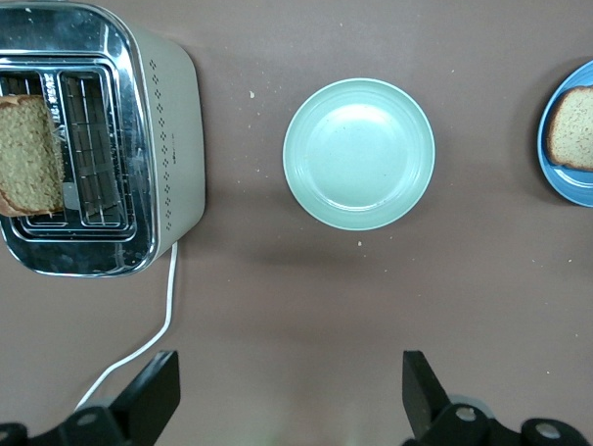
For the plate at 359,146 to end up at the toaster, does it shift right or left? Left.
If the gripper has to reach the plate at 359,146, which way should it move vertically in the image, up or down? Up.
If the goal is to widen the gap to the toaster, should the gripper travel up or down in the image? Down.
